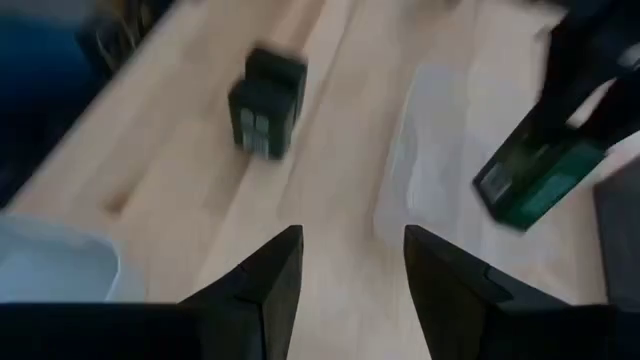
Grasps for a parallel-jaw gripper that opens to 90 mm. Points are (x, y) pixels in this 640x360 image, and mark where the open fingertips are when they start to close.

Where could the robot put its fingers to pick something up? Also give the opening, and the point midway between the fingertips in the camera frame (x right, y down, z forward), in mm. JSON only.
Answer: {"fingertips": [[217, 110], [306, 112]], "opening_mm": 86, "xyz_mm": [-57, -68, 315]}

